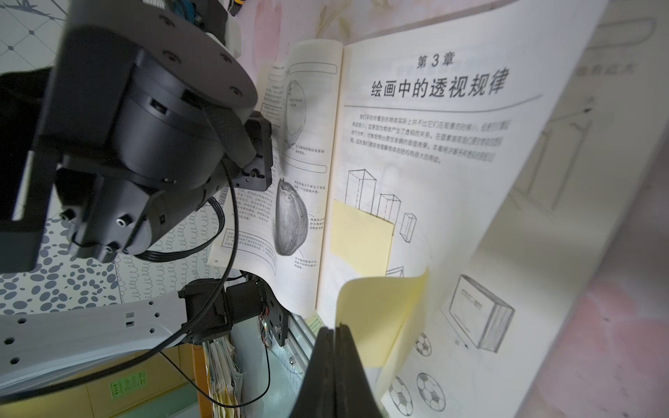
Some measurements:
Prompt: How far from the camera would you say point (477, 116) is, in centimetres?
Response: 12.3 centimetres.

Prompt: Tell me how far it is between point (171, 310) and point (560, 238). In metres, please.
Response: Around 0.444 metres, point to point.

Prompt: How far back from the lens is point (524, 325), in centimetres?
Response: Close to 12.1 centimetres.

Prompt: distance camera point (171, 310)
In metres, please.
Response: Estimated at 0.352 metres.

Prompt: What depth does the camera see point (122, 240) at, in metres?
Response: Roughly 0.154 metres.

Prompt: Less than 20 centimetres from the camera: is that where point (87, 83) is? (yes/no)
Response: Yes

